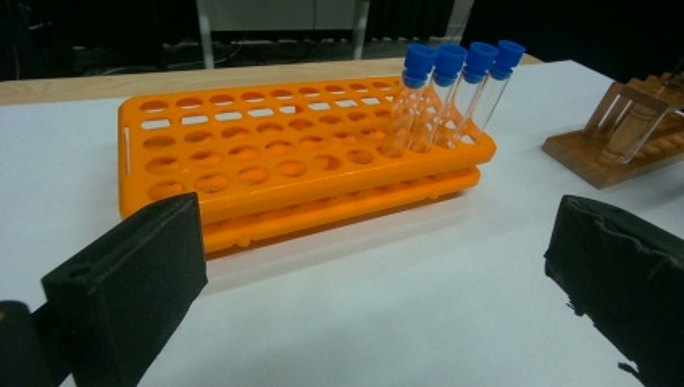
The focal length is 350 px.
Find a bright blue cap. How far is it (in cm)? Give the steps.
Location: (421, 55)
Edge pixels: (413, 88), (423, 46)
Size in pixels = √((423 - 413)² + (88 - 46)²) = 43 px
Physical size ≈ 2.2 cm
Depth = focal length × physical size / size in pixels = 350 × 2.2 / 43 = 17.9 cm
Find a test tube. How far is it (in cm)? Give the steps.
Location: (452, 52)
Edge pixels: (418, 152), (454, 43)
Size in pixels = √((454 - 418)² + (152 - 43)²) = 115 px
Physical size ≈ 6.9 cm
Depth = focal length × physical size / size in pixels = 350 × 6.9 / 115 = 21.0 cm
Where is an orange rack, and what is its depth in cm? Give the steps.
Location: (265, 147)
Edge pixels: (120, 178), (493, 146)
Size in pixels = √((493 - 120)² + (178 - 146)²) = 374 px
Physical size ≈ 23.9 cm
Depth = focal length × physical size / size in pixels = 350 × 23.9 / 374 = 22.4 cm
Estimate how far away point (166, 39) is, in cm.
187.6
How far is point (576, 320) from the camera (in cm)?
20.8
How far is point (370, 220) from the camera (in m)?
0.250
